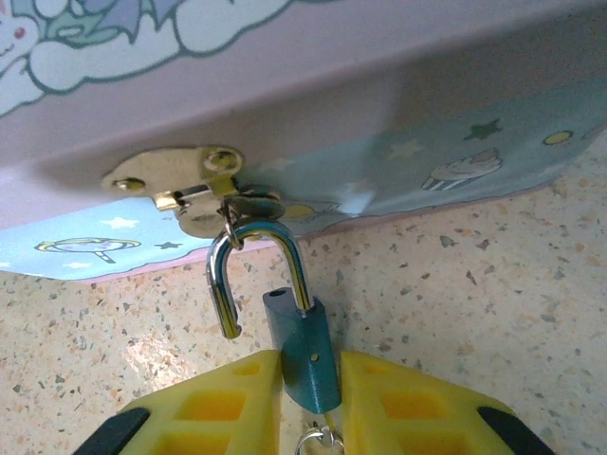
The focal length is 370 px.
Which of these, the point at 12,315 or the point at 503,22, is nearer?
the point at 503,22

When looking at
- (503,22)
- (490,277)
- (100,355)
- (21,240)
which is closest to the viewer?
(503,22)

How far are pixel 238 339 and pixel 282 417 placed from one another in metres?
0.026

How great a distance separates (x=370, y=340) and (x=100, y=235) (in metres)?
0.075

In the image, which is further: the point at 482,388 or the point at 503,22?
the point at 482,388

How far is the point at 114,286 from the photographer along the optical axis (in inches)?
5.12

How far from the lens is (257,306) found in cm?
11.6

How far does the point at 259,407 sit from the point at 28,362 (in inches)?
4.43

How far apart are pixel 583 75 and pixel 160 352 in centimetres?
12.6

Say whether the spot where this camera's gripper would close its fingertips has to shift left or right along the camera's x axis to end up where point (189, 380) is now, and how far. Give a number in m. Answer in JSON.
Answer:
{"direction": "left", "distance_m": 0.025}

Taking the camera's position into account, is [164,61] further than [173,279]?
No

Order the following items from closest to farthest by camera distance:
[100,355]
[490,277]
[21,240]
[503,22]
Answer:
[503,22] < [21,240] < [490,277] < [100,355]

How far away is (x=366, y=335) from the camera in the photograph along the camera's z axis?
10.6cm

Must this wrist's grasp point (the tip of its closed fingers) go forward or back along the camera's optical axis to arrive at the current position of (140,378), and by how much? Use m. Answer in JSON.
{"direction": "forward", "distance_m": 0.026}

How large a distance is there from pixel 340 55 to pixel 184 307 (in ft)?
0.326

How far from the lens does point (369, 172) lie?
0.073 metres

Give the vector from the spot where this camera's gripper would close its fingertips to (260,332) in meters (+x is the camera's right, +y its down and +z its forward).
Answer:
(-0.015, -0.004, 0.020)

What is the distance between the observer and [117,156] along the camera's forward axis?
5.2 cm

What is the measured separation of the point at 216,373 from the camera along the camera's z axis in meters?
0.078

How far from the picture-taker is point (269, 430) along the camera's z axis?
7.1 centimetres

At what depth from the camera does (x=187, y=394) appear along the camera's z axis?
0.070 meters

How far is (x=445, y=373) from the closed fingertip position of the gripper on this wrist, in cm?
3.7

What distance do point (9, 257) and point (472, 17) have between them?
0.108m

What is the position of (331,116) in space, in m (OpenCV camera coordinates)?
(0.004, -0.016, 0.053)

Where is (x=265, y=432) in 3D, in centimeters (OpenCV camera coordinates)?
(-0.7, 3.6, 6.5)

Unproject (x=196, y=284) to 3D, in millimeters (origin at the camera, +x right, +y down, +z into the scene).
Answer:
(-36, 18, 123)

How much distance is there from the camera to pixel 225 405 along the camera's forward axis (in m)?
0.073
